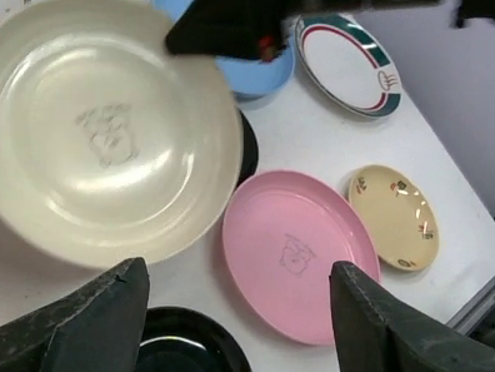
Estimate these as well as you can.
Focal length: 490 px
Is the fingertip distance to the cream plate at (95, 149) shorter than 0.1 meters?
No
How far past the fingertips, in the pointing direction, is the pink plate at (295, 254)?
Approx. 231 millimeters.
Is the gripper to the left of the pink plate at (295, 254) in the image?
Yes
